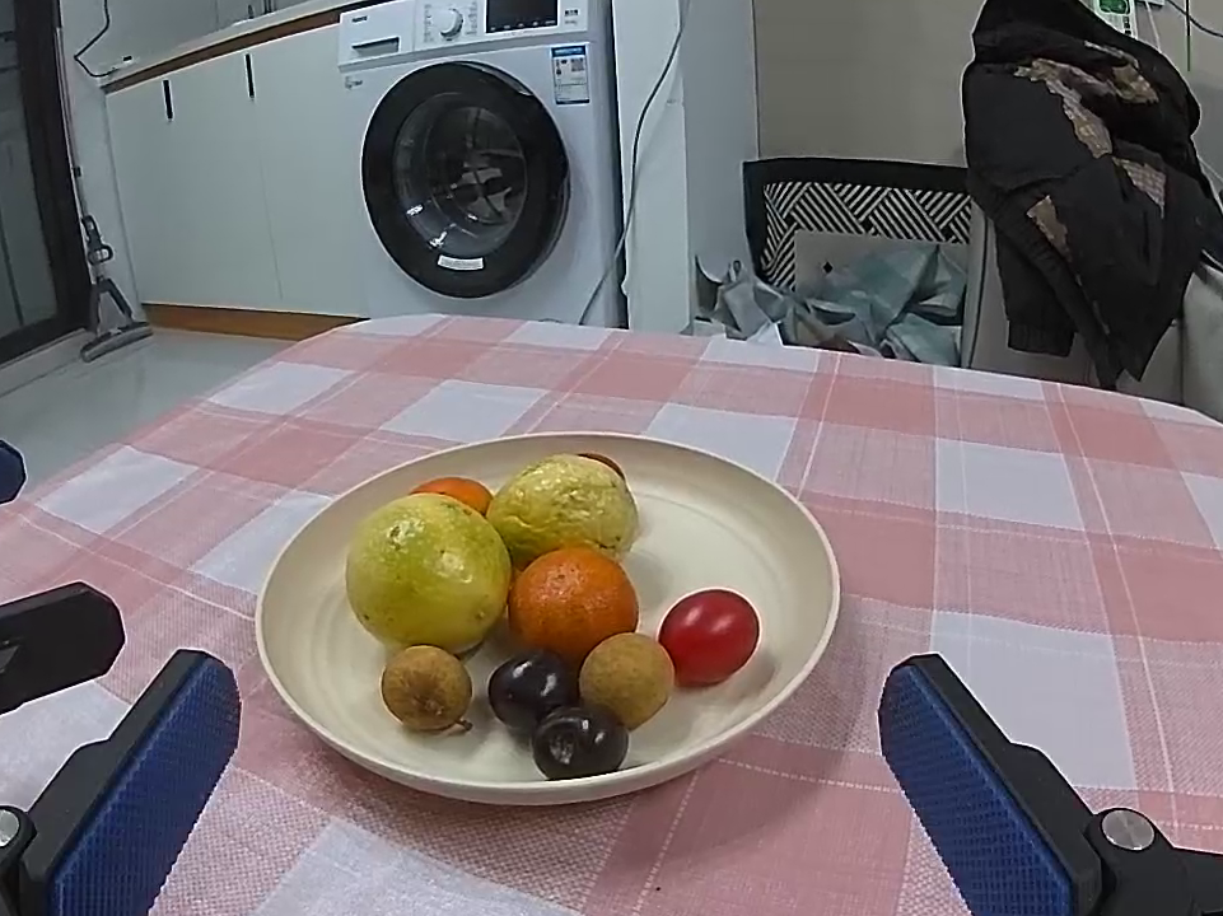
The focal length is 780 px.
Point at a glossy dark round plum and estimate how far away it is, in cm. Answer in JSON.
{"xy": [533, 683], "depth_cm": 21.3}
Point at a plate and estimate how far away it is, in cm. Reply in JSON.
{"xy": [717, 523], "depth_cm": 30.7}
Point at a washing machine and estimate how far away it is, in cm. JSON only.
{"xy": [484, 93], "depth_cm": 137.4}
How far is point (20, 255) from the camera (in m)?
2.05
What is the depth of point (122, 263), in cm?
241.4
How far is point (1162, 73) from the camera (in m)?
0.87
